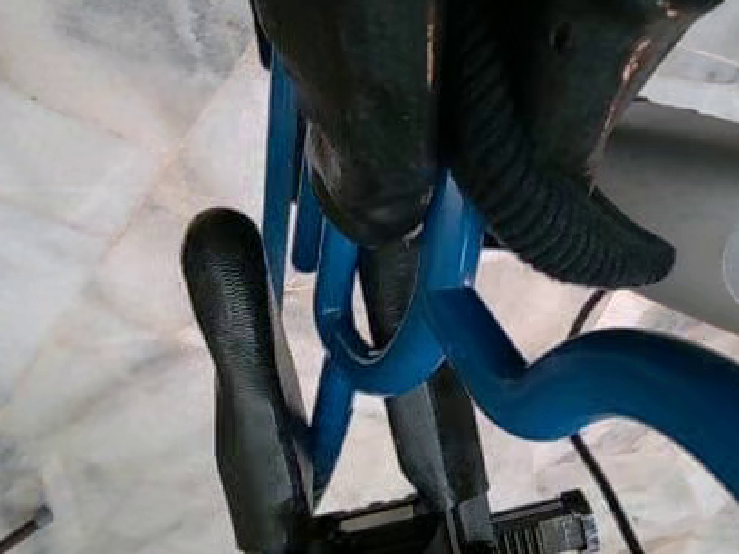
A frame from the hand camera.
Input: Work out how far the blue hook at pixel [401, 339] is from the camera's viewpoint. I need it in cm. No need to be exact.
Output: About 10 cm
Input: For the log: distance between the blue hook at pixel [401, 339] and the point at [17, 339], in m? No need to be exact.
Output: About 1.09 m
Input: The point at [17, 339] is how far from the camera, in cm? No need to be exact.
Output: About 106 cm
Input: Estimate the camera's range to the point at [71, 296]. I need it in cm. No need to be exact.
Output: About 102 cm
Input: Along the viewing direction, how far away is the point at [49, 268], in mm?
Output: About 995 mm
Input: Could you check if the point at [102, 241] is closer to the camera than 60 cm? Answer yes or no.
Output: No
